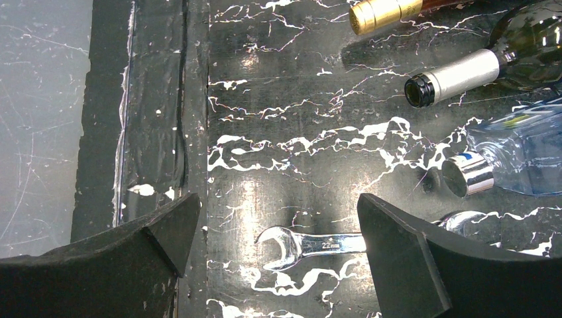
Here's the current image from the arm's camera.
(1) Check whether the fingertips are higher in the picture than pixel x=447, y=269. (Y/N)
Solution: Y.
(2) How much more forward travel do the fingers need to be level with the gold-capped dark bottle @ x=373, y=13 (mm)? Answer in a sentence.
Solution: The gold-capped dark bottle @ x=373, y=13 lies ahead of the gripper tips, along the gripper axis, by 198 mm.
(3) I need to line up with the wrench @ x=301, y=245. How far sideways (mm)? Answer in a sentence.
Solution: With respect to the gripper tips, the lateral displacement of the wrench @ x=301, y=245 is 22 mm to the right.
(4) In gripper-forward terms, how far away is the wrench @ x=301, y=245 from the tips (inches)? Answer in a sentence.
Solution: The gripper's remaining advance to be level with the wrench @ x=301, y=245 is 1.5 in.
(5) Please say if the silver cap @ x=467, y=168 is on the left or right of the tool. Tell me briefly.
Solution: Measured against the claw, the silver cap @ x=467, y=168 lies right.
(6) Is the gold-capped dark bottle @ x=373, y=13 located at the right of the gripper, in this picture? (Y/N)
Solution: Y
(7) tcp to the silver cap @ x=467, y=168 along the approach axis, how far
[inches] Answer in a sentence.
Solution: Projected onto the approach axis, the distance from the fingertips to the silver cap @ x=467, y=168 comes to 2.1 in.
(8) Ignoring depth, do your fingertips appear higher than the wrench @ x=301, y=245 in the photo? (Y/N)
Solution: Y.
